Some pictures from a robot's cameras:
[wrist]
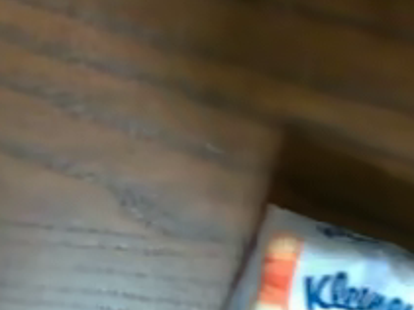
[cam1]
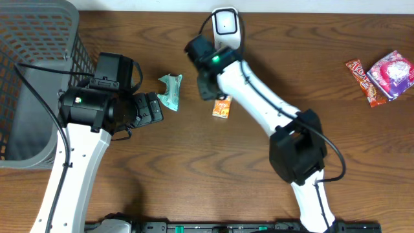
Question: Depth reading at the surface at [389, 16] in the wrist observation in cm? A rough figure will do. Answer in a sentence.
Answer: The distance from the camera to the surface at [389, 16] in the wrist observation comes out to 16 cm.

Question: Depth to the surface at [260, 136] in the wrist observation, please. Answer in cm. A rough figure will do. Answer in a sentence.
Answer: Looking through the camera, the surface at [260, 136] in the wrist observation is about 17 cm away.

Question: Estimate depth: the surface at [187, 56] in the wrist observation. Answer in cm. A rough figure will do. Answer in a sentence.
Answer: The z-distance from the camera to the surface at [187, 56] in the wrist observation is 16 cm.

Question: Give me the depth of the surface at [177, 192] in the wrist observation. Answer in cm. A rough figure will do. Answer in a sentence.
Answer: The distance from the camera to the surface at [177, 192] in the wrist observation comes out to 17 cm.

